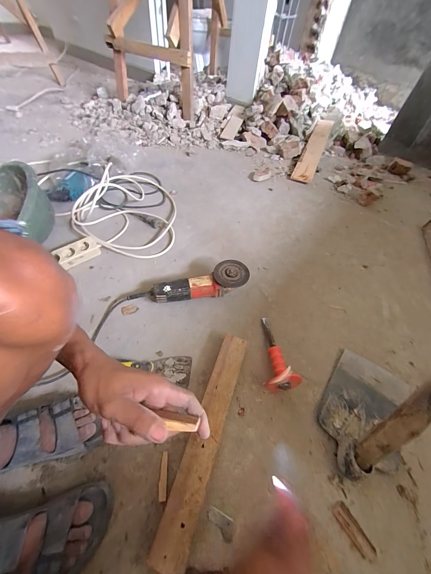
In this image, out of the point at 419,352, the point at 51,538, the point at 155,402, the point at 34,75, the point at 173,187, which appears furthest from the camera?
the point at 34,75

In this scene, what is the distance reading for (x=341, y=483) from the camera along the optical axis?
448mm

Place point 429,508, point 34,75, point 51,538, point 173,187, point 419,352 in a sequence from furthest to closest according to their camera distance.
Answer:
point 34,75
point 173,187
point 419,352
point 429,508
point 51,538

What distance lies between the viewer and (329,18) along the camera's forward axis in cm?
155.2

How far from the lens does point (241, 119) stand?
1369 millimetres

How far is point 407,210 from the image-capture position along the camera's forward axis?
1041mm

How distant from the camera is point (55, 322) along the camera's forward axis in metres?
0.194

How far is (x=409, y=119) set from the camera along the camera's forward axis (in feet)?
3.963

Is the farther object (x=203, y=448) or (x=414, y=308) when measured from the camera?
(x=414, y=308)

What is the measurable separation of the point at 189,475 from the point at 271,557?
0.214 m

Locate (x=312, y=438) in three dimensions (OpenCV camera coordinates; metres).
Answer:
(0.209, 0.328, 0.490)

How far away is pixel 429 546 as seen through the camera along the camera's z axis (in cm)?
40.2

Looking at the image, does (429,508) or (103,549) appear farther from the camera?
(429,508)

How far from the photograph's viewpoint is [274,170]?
3.886ft

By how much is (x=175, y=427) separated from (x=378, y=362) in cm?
59.5

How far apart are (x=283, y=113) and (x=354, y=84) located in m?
1.130

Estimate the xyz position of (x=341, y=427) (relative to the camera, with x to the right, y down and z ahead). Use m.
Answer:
(0.277, 0.309, 0.499)

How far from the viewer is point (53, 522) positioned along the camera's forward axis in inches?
14.02

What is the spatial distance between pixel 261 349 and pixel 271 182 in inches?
33.18

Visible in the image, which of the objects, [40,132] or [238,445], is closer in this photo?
[238,445]

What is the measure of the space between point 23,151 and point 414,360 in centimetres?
183.6

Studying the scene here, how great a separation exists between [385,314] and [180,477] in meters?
0.698

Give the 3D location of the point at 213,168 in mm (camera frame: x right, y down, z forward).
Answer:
(-10, -603, 1154)
